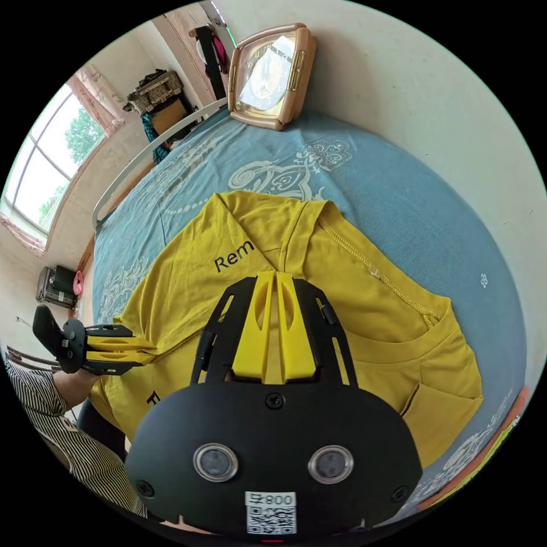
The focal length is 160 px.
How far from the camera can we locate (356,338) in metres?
0.169

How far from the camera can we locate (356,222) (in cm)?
21.0

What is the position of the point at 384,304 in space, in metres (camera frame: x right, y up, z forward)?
(0.131, -0.031, 0.168)

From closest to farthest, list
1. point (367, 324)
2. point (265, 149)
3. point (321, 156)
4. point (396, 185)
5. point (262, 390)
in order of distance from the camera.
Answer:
point (262, 390), point (367, 324), point (396, 185), point (321, 156), point (265, 149)

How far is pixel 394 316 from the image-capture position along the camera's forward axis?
0.163m

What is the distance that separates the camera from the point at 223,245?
246 mm

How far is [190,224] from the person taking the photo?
275mm

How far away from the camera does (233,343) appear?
2.69 inches

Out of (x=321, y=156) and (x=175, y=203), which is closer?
(x=321, y=156)

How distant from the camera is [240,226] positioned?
24.8 centimetres

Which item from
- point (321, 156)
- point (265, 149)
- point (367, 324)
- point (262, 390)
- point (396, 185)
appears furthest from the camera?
point (265, 149)

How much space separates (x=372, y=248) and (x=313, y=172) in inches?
7.24

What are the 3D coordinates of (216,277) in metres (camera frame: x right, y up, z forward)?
(-0.092, 0.002, 0.234)

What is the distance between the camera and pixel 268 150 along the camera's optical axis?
316mm

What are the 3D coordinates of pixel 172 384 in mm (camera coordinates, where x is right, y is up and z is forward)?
(-178, -179, 202)

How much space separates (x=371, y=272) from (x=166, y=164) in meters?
0.760

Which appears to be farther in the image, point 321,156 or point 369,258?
point 321,156

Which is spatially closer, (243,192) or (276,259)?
(276,259)

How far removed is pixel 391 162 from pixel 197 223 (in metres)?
0.414

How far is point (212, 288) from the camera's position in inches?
9.11

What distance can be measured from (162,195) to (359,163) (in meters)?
0.524

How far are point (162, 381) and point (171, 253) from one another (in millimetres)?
239

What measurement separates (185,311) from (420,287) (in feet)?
1.151
